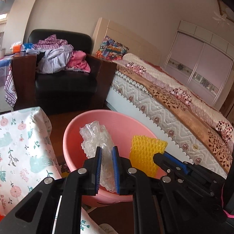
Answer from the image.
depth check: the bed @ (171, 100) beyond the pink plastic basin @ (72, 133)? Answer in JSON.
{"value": true}
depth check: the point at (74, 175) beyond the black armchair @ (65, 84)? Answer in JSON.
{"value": false}
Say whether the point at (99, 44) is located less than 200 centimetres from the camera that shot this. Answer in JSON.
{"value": true}
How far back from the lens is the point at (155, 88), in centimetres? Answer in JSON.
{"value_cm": 89.0}
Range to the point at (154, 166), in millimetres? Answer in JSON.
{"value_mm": 159}
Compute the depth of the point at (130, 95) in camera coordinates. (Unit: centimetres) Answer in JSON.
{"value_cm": 98.0}
